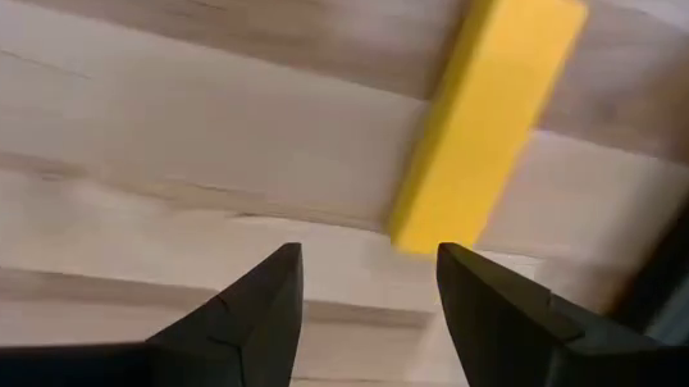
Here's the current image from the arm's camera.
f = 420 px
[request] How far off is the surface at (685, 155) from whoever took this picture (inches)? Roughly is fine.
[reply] 6
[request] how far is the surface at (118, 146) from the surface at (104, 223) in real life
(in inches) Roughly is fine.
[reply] 1
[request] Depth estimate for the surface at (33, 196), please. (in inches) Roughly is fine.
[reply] 5
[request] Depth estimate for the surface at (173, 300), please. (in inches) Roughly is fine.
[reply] 6
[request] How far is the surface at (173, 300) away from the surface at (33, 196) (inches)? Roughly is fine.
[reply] 2
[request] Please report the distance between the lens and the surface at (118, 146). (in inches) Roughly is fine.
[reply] 5
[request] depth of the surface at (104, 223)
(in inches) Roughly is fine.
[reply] 5
